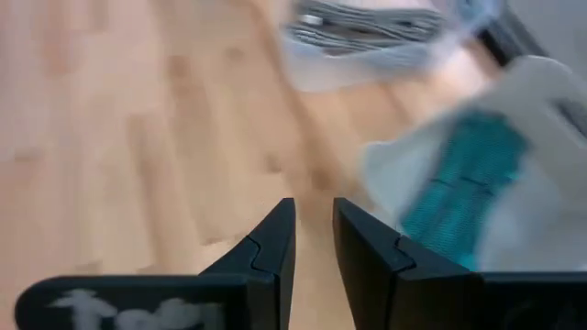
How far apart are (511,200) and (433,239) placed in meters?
0.10

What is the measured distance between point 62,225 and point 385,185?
0.30 metres

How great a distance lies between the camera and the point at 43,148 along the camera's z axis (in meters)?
0.29

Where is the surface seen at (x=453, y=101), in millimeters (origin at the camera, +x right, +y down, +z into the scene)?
(175, -68, 322)

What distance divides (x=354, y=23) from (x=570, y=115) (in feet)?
0.69

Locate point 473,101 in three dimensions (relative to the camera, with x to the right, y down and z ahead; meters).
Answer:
(0.171, -0.059, 0.280)

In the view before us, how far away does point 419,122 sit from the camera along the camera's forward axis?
31.3 cm

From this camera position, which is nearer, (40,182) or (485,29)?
(40,182)

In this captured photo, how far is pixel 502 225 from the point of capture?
27.1cm

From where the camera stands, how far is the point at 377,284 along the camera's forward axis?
72mm

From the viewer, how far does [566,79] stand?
22.9 centimetres

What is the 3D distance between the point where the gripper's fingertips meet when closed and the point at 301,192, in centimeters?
17.5

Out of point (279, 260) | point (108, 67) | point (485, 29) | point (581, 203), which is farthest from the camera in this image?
point (485, 29)

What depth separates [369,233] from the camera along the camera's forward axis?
80mm

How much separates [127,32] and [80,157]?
0.16 m

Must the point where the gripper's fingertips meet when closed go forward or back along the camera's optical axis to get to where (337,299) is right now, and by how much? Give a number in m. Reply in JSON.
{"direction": "forward", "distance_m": 0.142}

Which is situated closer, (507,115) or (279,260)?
(279,260)

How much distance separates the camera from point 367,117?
1.025ft

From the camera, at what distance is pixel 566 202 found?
250 mm

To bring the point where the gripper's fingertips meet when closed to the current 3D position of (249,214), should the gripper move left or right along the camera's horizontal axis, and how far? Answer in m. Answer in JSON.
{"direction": "left", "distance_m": 0.051}

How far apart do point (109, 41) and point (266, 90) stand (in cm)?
19.2

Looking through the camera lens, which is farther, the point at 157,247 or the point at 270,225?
the point at 157,247

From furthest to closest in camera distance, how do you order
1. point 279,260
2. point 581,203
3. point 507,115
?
point 507,115 → point 581,203 → point 279,260

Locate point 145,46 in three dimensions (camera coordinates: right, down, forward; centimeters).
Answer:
(-16.8, -13.4, 33.7)

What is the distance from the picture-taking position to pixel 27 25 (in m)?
0.34

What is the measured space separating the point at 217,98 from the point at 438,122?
0.23 meters

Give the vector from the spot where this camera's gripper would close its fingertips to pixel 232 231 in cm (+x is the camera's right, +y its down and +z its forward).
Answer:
(-6.5, 4.3, 16.0)
